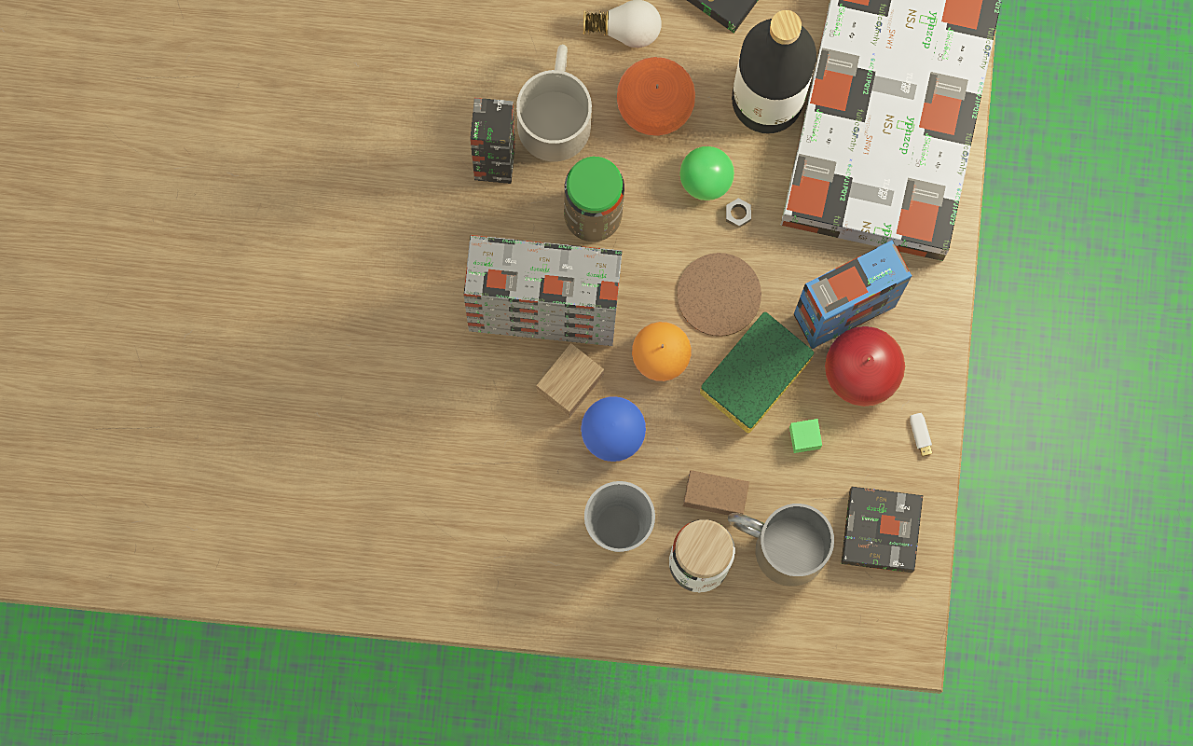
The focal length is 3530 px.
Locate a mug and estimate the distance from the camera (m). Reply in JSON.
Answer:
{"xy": [554, 113], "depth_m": 3.716}

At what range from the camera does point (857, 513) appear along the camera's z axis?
3627mm

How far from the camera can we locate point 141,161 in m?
3.71

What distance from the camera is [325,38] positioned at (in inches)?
146.88

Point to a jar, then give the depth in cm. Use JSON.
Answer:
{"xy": [701, 556], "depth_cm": 351.1}

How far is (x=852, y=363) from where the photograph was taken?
3607 mm

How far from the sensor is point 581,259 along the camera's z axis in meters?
3.48

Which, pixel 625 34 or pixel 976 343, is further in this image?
pixel 976 343

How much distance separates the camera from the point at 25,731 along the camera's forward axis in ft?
14.65

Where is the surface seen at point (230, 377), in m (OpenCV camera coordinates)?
(-0.381, 0.004, 3.671)

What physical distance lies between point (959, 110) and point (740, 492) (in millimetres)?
459

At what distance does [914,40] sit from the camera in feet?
12.07

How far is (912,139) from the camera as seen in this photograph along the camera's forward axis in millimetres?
3661

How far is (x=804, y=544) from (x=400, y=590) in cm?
42.0

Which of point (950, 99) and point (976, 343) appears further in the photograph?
point (976, 343)

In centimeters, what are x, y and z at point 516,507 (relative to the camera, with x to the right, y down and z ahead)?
(-8.2, 13.9, 365.3)

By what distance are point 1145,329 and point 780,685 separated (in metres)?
0.66

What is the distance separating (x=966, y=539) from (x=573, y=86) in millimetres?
1110
